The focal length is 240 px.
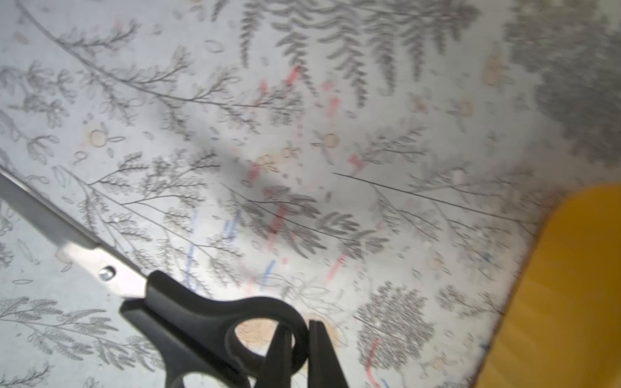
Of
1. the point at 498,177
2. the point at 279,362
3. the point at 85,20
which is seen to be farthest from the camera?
the point at 498,177

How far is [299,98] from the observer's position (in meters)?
0.14

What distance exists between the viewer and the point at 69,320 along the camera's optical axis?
0.14 metres

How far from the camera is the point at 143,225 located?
0.14 metres

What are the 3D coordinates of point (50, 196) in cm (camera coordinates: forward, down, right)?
(13.0, 0.1, -15.1)

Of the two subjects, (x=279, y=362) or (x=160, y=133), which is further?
(x=160, y=133)

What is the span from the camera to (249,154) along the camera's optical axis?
14.1cm

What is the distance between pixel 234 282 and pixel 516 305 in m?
0.19

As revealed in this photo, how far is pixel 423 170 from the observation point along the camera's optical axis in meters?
0.16

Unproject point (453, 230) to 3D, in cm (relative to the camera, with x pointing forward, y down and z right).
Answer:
(16.4, 2.3, 9.6)

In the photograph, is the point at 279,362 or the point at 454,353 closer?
the point at 279,362

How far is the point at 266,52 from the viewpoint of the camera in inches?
5.37

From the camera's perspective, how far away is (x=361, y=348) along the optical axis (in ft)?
0.54

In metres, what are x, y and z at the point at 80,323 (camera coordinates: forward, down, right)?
(0.139, 0.076, -0.144)

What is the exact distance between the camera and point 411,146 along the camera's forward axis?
0.15 meters

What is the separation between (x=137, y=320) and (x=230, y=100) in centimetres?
10.9

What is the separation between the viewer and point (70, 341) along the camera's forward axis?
0.458 feet

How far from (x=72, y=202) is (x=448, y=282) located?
0.24 m

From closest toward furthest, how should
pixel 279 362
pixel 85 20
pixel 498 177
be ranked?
pixel 279 362 < pixel 85 20 < pixel 498 177

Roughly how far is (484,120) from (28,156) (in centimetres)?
27.4

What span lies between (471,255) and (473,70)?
0.11 meters

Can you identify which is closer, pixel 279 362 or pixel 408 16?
pixel 279 362

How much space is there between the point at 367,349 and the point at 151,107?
0.20 m
